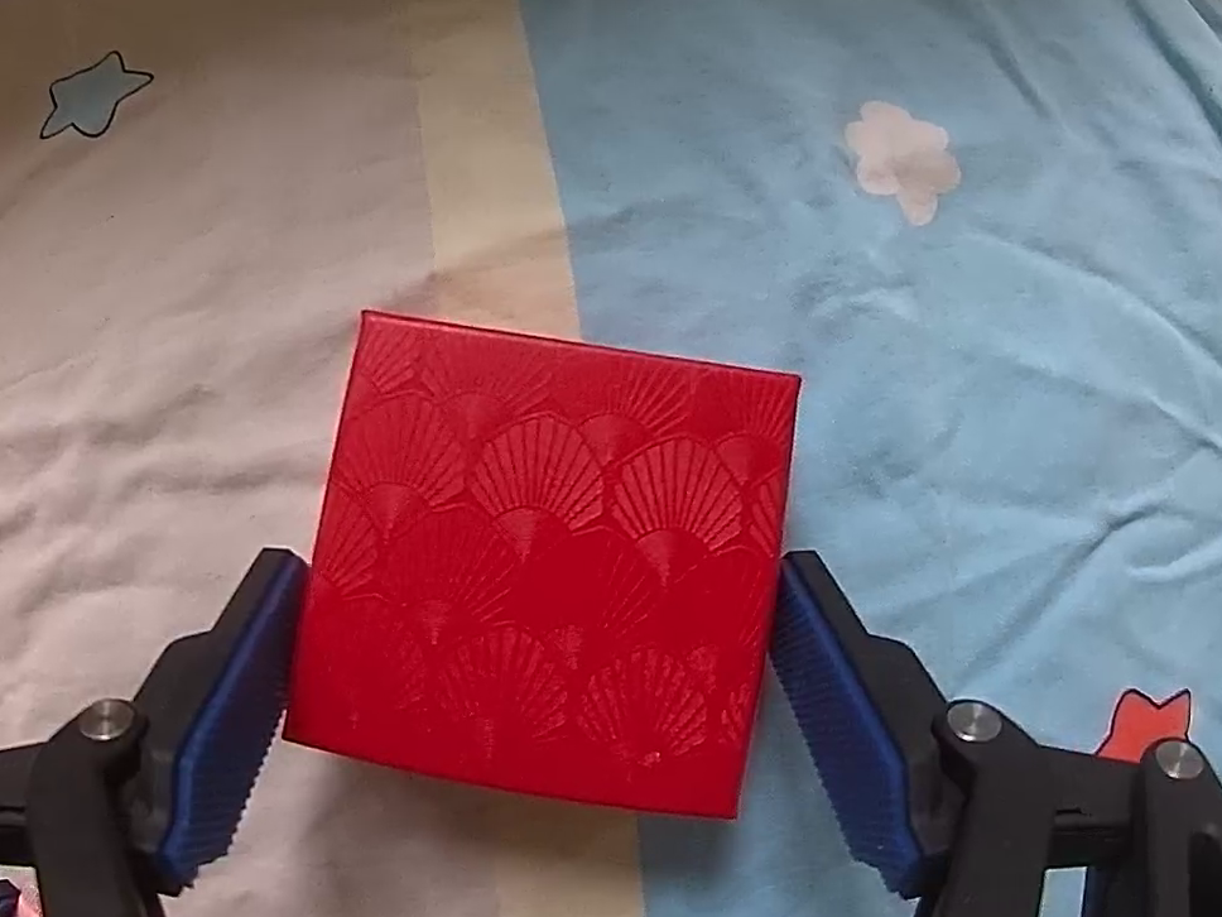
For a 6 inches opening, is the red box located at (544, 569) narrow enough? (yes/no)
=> Yes
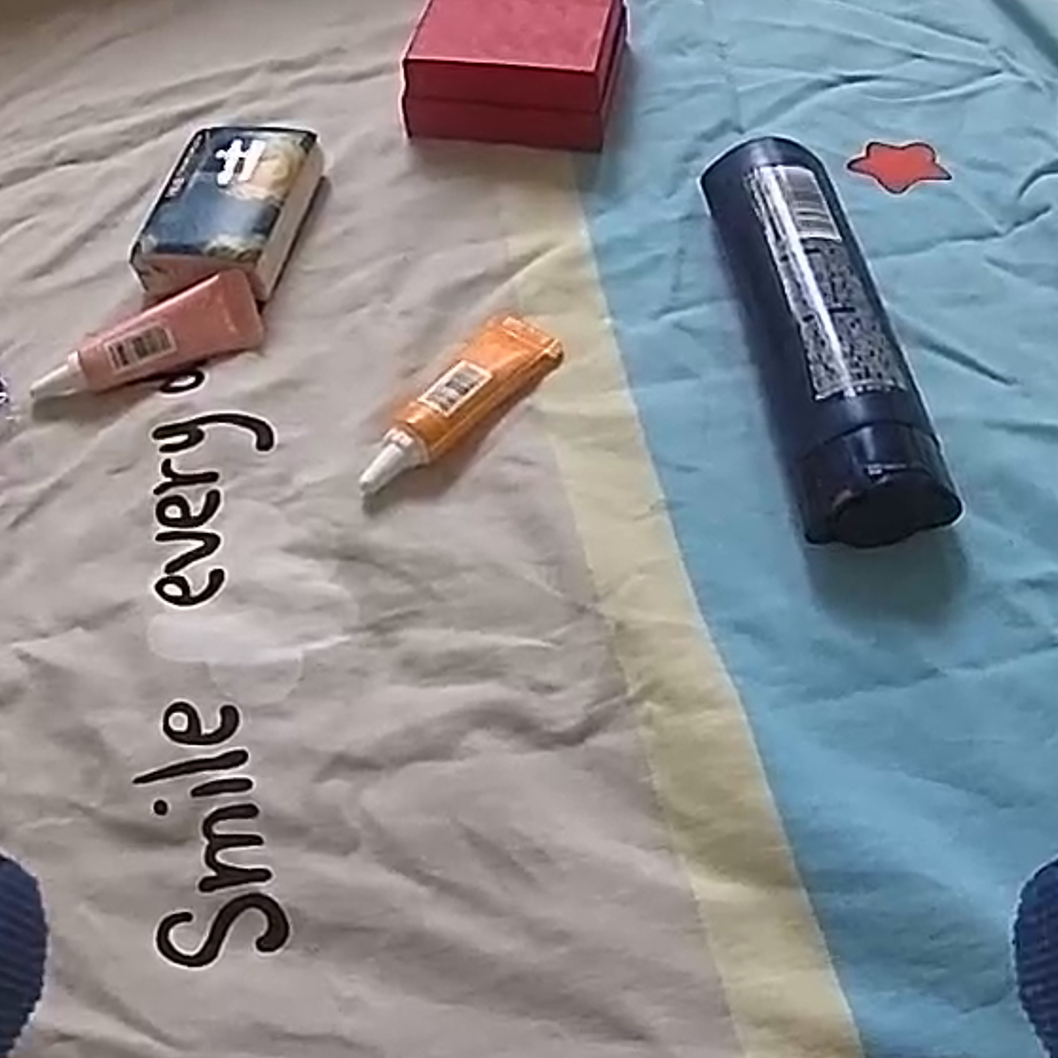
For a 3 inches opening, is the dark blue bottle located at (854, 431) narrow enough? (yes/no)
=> Yes
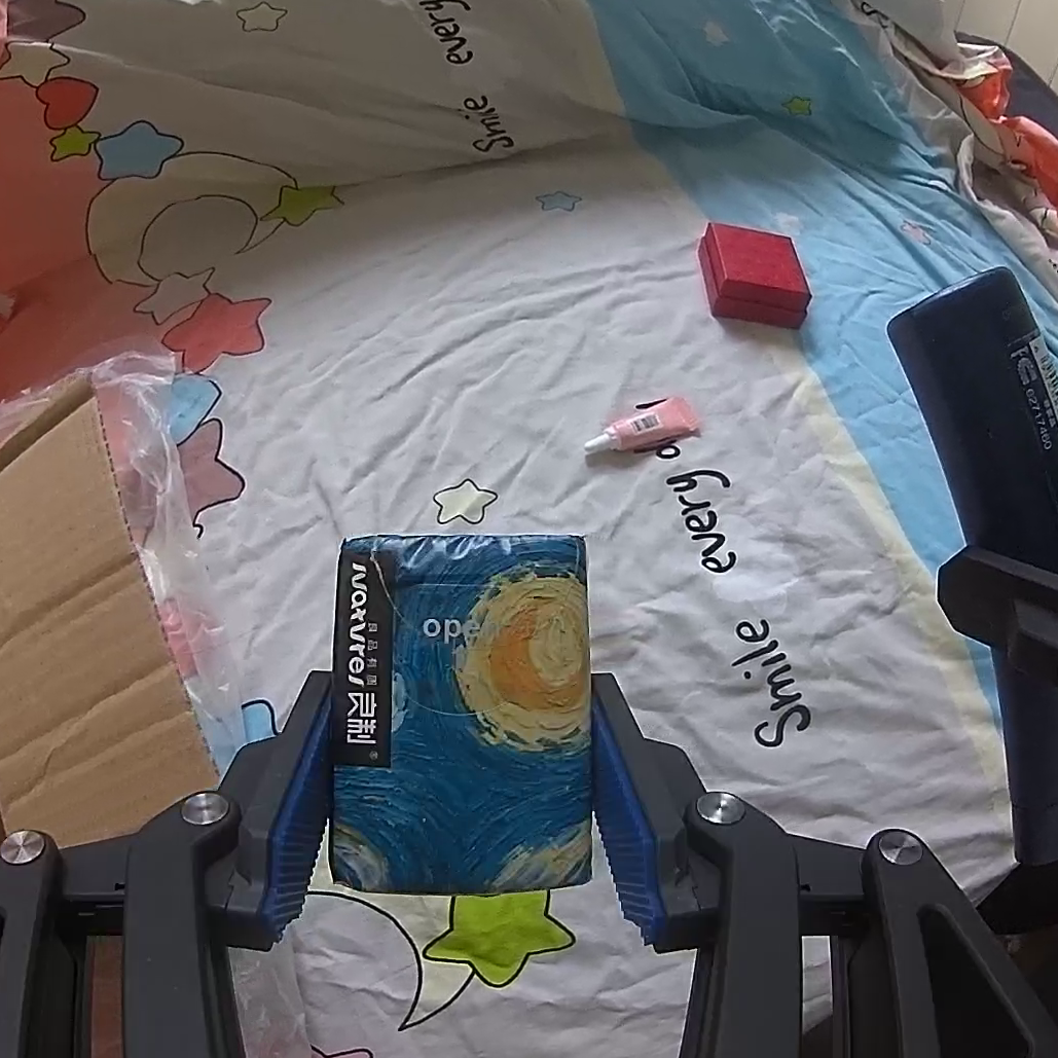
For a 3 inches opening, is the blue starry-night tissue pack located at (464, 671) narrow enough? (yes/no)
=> Yes
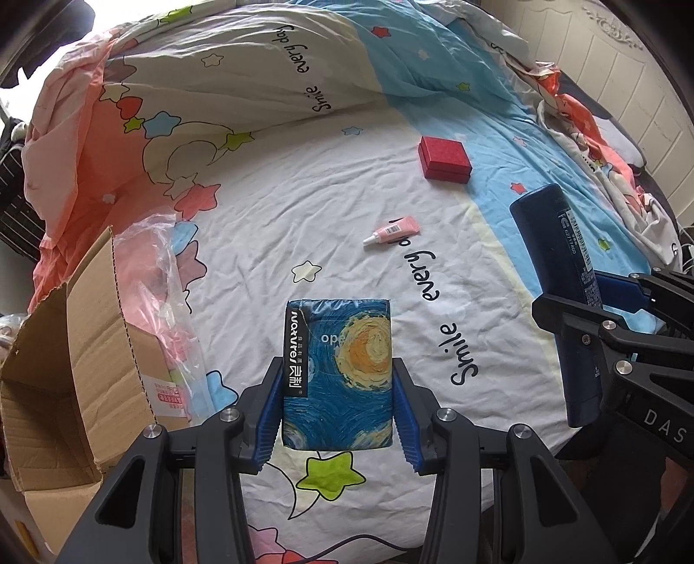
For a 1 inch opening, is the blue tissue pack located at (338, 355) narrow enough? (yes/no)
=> No
